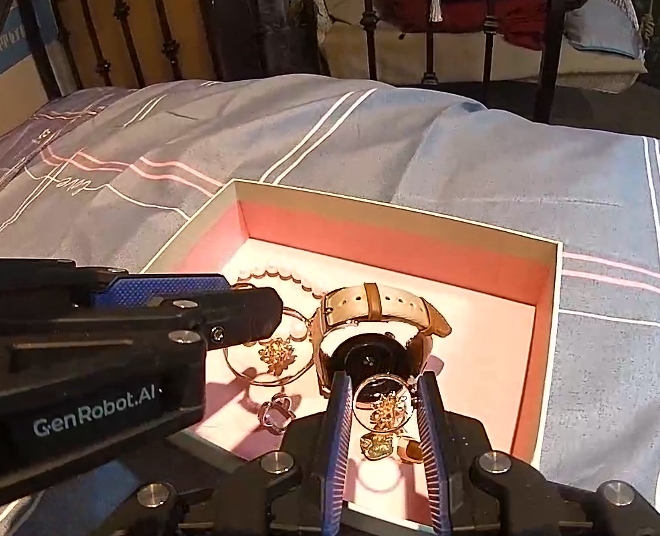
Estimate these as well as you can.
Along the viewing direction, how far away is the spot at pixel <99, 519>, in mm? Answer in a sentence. Looking through the camera, the spot at pixel <99, 519> is about 150 mm away.
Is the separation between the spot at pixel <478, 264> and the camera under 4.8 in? No
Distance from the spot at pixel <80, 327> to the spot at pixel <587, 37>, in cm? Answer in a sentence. A straight line from the spot at pixel <587, 37> to the spot at pixel <80, 327> would be 139.6 cm long.
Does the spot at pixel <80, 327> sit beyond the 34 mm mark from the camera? Yes
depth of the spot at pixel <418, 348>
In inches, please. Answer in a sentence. Looking through the camera, the spot at pixel <418, 348> is about 7.4 in away.
